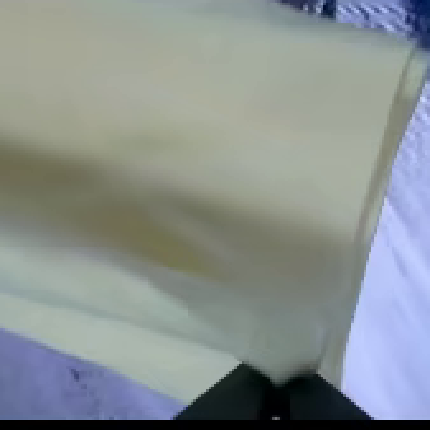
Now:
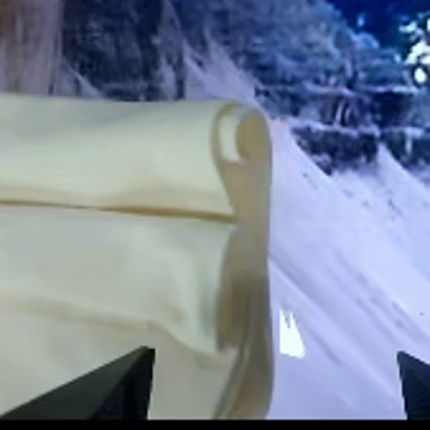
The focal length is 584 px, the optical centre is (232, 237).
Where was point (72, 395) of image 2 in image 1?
on the gripper
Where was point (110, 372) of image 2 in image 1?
on the gripper
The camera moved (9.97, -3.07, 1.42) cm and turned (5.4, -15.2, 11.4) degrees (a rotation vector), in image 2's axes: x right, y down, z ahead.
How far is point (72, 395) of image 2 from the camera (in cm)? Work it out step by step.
In image 1: it moves with the camera, so can't triangulate
Depth ~ 12.3 cm
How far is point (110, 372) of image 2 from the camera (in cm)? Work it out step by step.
In image 1: it moves with the camera, so can't triangulate
Depth ~ 14.0 cm
